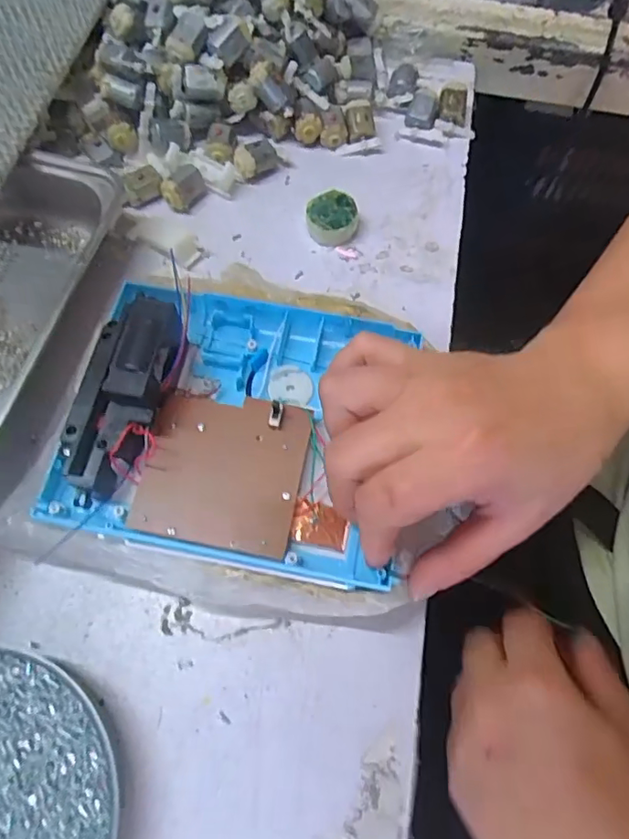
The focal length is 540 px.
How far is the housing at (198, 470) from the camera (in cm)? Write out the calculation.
Endpoints: (34, 508), (393, 584)
Actual size ≈ 17.3 cm
Size in the image = √((393 - 34)² + (584 - 508)²) = 367 px
Distance = focal length · actual size / size in the image = 540 · 17.3 / 367 = 25.5 cm
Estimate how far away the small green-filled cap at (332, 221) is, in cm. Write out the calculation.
Endpoints: (332, 189), (332, 247)
Actual size ≈ 3.8 cm
Size in the image = 247 - 189 = 58 px
Distance = focal length · actual size / size in the image = 540 · 3.8 / 58 = 35.4 cm
